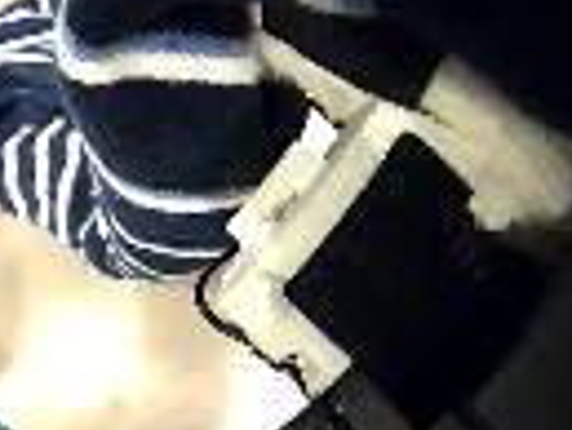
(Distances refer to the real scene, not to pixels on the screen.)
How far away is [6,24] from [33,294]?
26.5 cm

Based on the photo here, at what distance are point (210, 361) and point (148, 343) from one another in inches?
2.29

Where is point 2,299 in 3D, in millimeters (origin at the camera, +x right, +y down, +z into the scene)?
(-273, 91, 245)

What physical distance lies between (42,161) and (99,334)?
17.0 cm

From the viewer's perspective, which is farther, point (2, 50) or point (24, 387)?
point (24, 387)

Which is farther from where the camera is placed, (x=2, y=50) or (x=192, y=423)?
(x=192, y=423)

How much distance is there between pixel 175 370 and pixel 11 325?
0.180 metres

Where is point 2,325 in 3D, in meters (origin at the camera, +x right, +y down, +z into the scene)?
(-0.277, 0.122, 0.246)

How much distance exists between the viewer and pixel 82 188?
227mm

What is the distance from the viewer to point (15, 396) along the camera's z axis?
0.824 ft

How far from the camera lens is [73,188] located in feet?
0.731

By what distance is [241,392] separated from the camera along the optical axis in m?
0.287

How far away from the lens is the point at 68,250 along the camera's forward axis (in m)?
0.257

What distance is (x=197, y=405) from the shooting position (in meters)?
0.282

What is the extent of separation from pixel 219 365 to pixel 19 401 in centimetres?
23.1

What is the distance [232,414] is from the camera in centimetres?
28.8

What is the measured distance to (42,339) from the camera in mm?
255

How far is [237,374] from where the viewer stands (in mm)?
286

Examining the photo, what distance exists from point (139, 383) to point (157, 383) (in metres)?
0.018

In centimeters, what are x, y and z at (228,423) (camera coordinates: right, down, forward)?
(-3.7, 19.3, 28.8)
